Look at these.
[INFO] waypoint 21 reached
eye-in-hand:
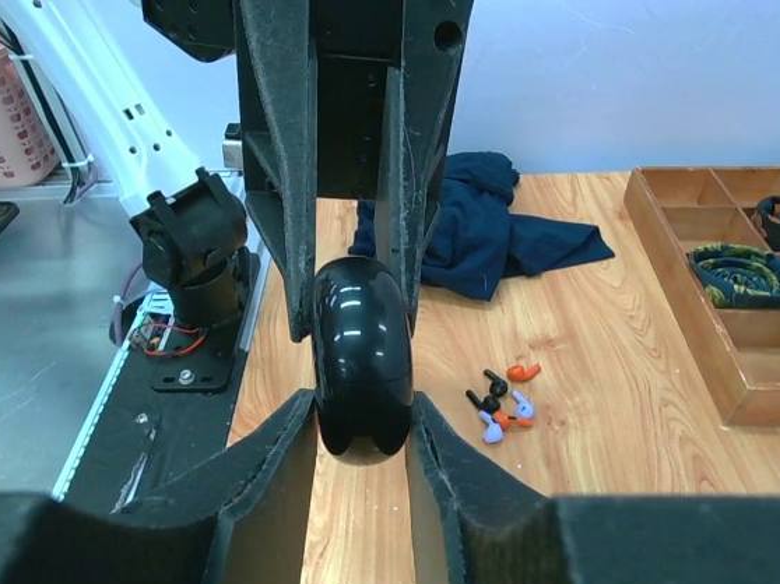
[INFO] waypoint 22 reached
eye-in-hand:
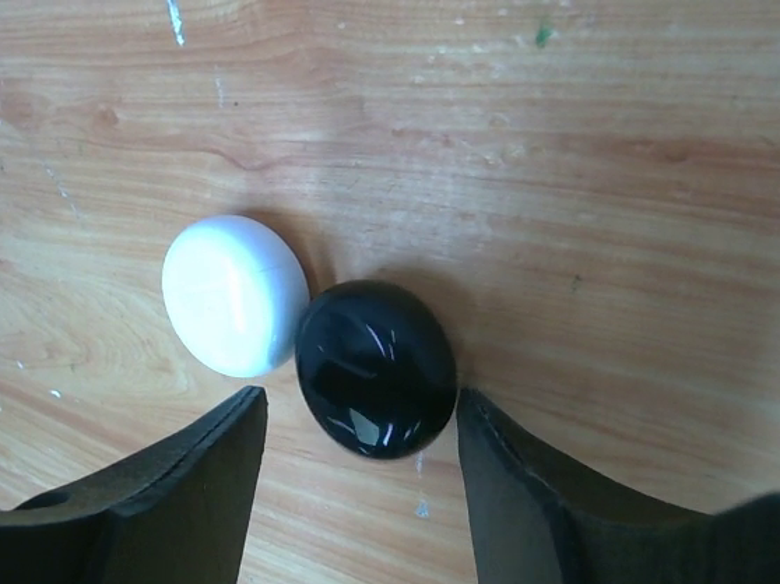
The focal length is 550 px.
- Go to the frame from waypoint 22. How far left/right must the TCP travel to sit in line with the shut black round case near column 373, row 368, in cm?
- right 0.4 centimeters
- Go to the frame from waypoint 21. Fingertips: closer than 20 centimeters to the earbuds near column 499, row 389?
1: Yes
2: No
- 2
